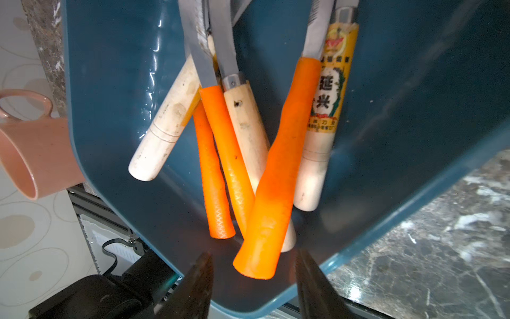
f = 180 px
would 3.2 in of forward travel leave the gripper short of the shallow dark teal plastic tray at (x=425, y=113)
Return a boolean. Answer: False
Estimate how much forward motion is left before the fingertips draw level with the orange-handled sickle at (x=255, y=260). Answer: 2.0 cm.
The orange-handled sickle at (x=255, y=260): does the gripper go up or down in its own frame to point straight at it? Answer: Down.
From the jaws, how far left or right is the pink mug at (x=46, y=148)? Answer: 24.5 cm left.
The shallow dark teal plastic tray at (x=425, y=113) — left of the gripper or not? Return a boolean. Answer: False
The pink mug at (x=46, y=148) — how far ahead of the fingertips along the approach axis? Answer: 12.6 cm.
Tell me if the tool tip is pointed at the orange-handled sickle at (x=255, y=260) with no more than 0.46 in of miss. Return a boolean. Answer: False
